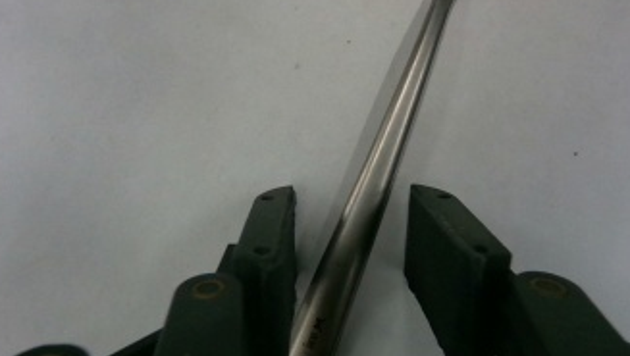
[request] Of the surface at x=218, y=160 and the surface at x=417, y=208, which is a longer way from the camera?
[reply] The surface at x=218, y=160.
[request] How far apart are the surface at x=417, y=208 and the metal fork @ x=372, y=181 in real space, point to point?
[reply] 2.4 cm.
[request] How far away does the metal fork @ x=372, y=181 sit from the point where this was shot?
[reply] 10.9 cm.
